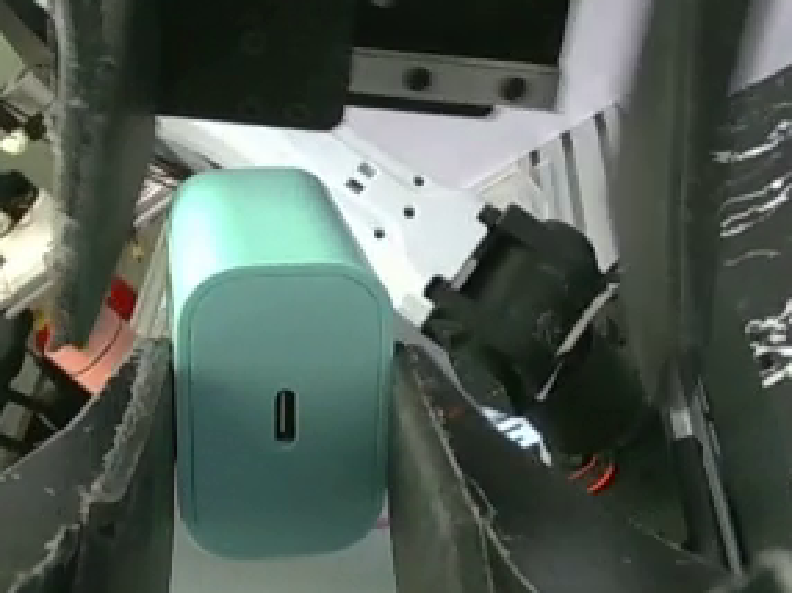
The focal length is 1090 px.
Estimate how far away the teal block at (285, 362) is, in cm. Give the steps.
Physical size ≈ 2.7 cm
Edge pixels: (177, 366), (393, 359)
Size in pixels = √((393 - 177)² + (366 - 359)²) = 216 px
Depth = focal length · physical size / size in pixels = 1090 · 2.7 / 216 = 13.6 cm
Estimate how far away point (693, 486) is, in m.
0.53
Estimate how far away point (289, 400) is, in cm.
13.8
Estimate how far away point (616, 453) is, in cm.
57.8
